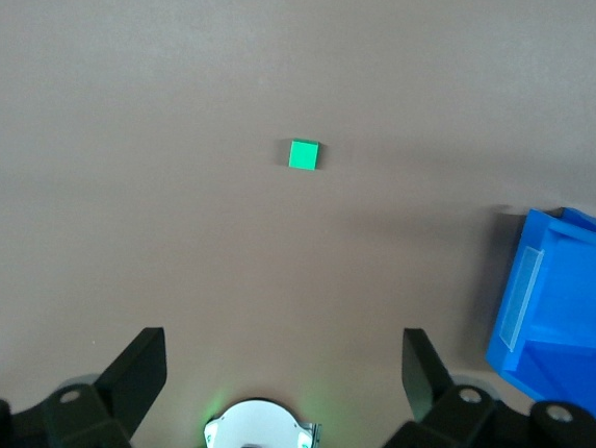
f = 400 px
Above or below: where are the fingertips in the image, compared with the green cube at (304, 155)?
Below.
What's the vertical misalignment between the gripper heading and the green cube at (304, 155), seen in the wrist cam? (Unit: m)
Up 0.091 m.
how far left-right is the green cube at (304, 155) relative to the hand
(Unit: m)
Right 0.002 m.
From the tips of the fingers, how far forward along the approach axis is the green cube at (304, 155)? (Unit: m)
0.371 m.
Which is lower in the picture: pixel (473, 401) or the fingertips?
Pixel (473, 401).
